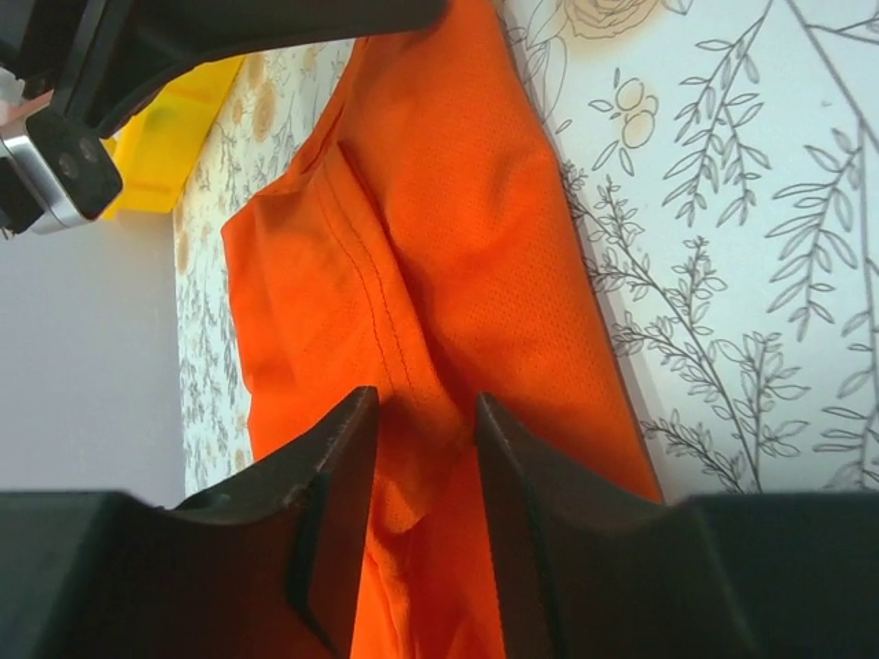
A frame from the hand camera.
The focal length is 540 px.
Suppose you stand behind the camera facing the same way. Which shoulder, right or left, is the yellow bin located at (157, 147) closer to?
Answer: Left.
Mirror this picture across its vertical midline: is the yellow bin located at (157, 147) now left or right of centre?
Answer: Right.
